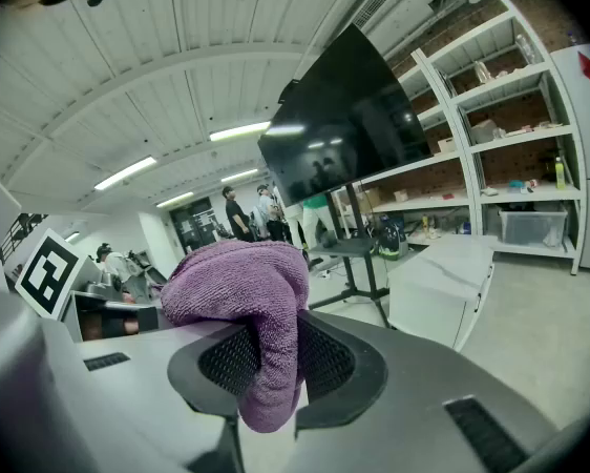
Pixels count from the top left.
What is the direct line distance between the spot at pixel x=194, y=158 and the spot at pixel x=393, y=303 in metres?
4.33
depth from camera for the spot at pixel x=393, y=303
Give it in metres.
0.89
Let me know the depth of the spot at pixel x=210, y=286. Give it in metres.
0.08
